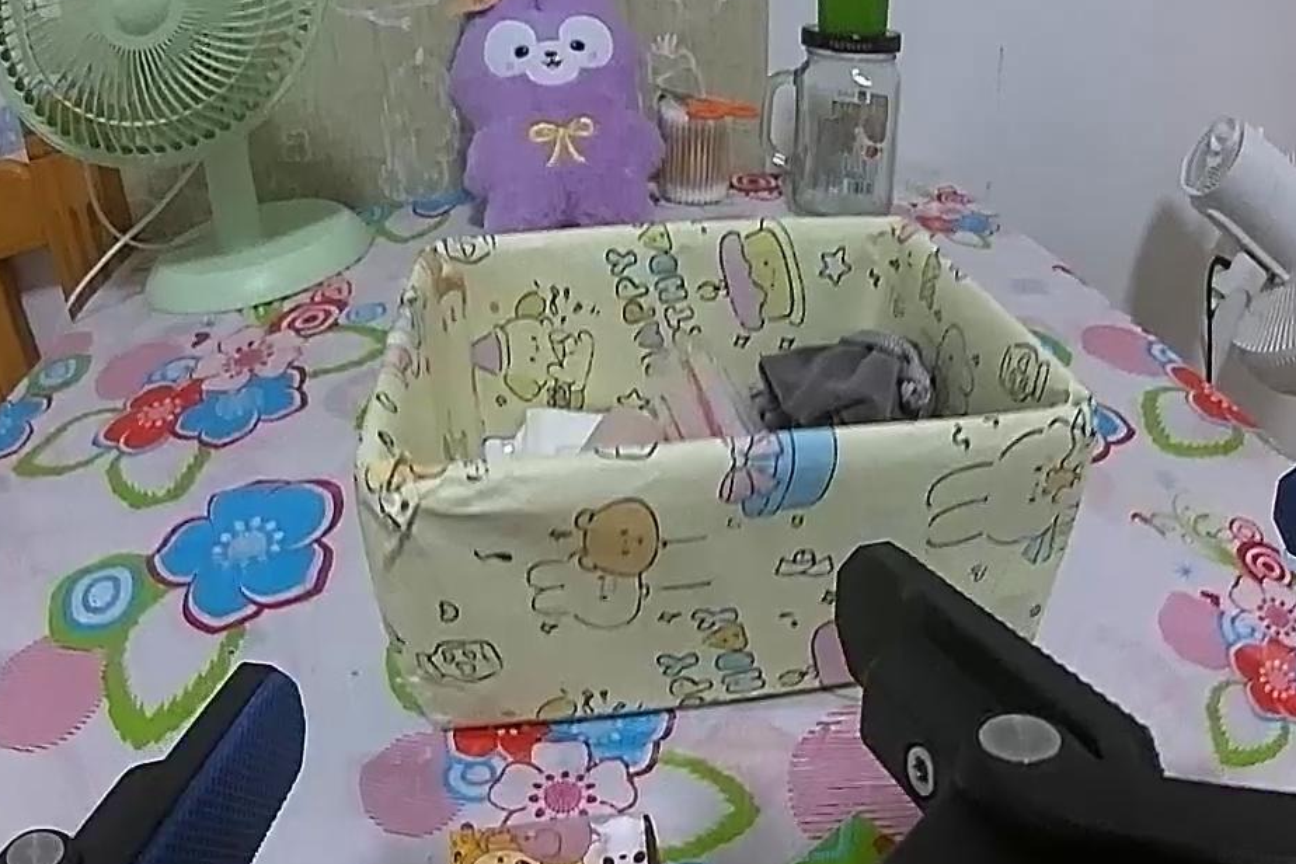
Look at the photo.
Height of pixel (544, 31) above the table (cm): 14
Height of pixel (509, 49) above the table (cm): 13
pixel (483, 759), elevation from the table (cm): 0
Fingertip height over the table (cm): 11
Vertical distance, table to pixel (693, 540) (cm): 8
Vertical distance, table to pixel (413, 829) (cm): 0
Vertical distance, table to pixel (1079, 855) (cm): 15
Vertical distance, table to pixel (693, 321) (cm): 6
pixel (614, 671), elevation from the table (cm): 3
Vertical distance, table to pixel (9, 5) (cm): 23
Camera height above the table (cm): 21
